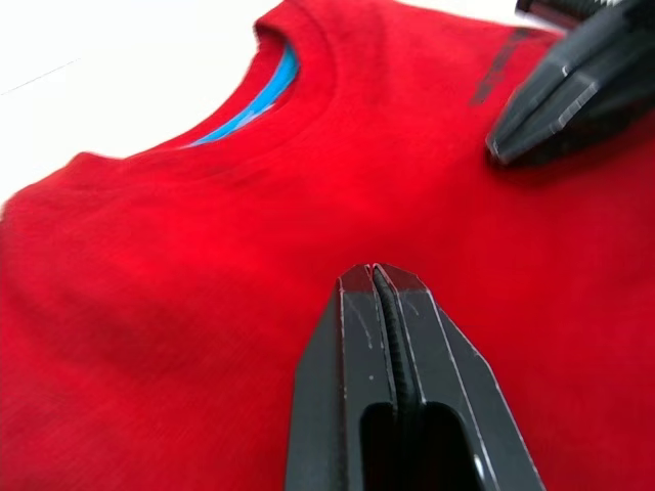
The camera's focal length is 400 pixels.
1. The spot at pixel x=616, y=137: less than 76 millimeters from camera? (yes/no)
no
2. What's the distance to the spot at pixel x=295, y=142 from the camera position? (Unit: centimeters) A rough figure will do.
around 13 centimeters
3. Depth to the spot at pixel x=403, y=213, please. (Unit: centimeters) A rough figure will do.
around 11 centimeters
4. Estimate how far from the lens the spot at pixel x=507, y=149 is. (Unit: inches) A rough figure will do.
around 5 inches
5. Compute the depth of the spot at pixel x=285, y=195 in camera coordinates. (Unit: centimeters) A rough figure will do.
around 12 centimeters
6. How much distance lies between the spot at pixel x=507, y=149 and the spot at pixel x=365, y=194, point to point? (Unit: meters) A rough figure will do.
around 0.04 meters
